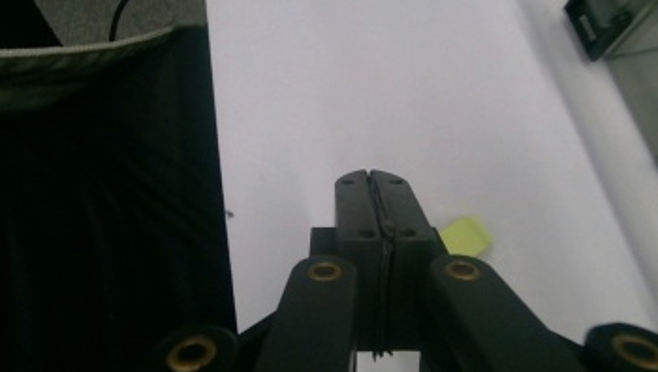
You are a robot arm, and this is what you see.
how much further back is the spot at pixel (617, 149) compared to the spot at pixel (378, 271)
Looks like 74 mm.
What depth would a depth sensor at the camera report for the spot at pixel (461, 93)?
Close to 163 mm.
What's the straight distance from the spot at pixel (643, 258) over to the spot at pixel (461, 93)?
Best guess: 86 mm.
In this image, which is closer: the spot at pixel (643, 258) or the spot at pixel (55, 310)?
That's the spot at pixel (643, 258).
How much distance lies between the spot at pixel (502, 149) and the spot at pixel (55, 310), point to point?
About 194 mm.
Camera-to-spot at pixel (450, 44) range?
Estimated at 171 mm.
